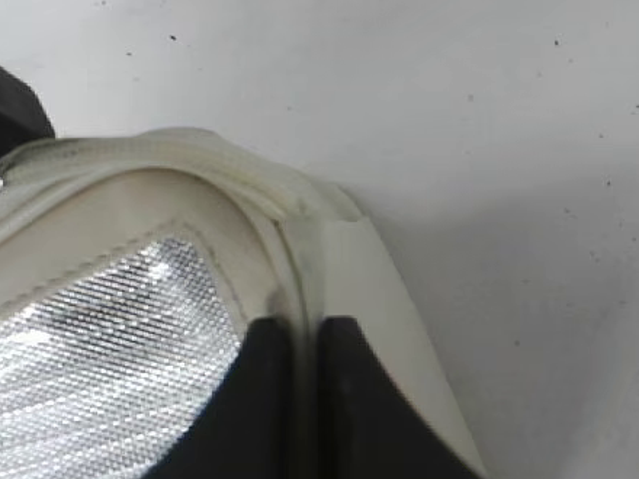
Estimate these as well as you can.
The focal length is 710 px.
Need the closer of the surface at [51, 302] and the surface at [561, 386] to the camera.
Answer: the surface at [51, 302]
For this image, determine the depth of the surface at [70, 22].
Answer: about 0.266 m
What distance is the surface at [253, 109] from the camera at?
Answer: about 0.250 m
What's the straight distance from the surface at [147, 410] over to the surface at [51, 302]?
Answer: about 0.029 m
